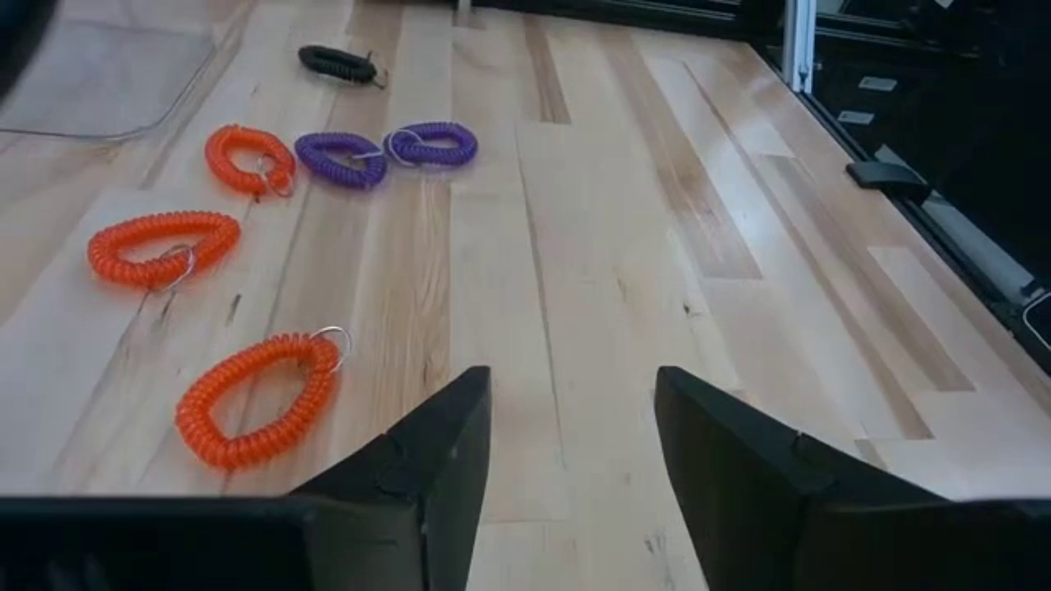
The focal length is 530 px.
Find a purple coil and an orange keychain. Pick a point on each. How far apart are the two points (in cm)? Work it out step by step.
Purple coil: pixel (316, 145), depth: about 31.9 cm
Orange keychain: pixel (235, 138), depth: about 31.0 cm
Difference in the image plane: about 4.4 cm
Depth difference = 31.9 - 31.0 = 0.9 cm
Straight-line distance = sqrt(difference in the image plane^2 + depth difference^2) = sqrt(4.4^2 + 0.9^2) = 4.5 cm
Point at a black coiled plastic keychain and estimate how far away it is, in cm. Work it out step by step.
Location: (325, 59)
Edges: (300, 56), (377, 71)
Apparent size = sqrt((377 - 300)^2 + (71 - 56)^2) = 78 px
True size: about 5.8 cm
Distance from the camera = focal length * true size / apparent size = 530 * 5.8 / 78 = 39.4 cm
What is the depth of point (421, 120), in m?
0.372
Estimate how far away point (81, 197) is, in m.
0.270
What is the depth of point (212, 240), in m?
0.255
